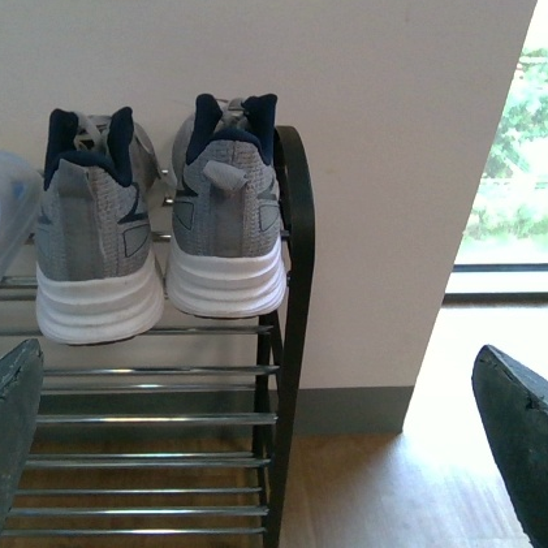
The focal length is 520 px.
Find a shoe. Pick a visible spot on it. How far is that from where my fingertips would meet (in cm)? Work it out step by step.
Where the fingertips would meet: at (257, 358), depth ≈ 10.0 cm
Shoe: at (225, 271), depth ≈ 30.6 cm
Ahead = object depth - fingertip depth = 30.6 - 10.0 = 20.6 cm
Right of the fingertips ≈ -0.2 cm
Down from the fingertips ≈ -0.5 cm
Total distance = √(ahead² + right² + down²) = √(20.6² + (-0.2)² + (-0.5)²) = 20.6 cm
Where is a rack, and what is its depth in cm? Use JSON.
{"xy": [223, 488], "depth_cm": 79.2}
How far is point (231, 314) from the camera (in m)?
0.314
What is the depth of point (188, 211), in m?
0.313
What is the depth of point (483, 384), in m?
0.096
